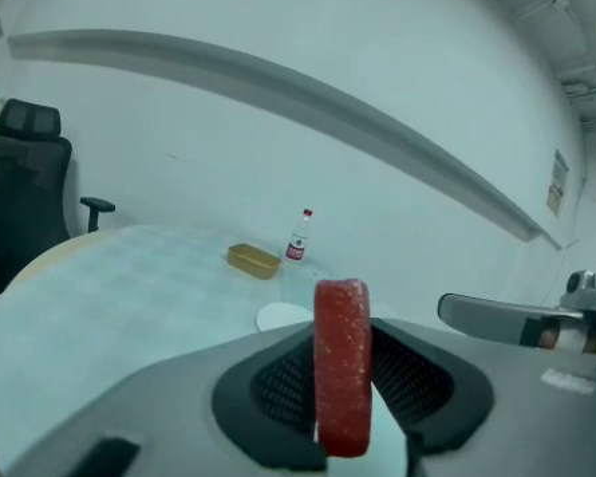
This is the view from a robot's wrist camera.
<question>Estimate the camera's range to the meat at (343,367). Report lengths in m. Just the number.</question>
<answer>0.083</answer>
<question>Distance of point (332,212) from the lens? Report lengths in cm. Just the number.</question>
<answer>98.9</answer>
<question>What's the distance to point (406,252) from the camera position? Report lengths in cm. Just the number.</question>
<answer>106.0</answer>
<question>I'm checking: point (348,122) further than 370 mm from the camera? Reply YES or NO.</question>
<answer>YES</answer>
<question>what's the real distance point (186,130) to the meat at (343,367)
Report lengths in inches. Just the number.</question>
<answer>44.4</answer>
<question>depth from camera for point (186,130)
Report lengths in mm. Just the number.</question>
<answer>874</answer>
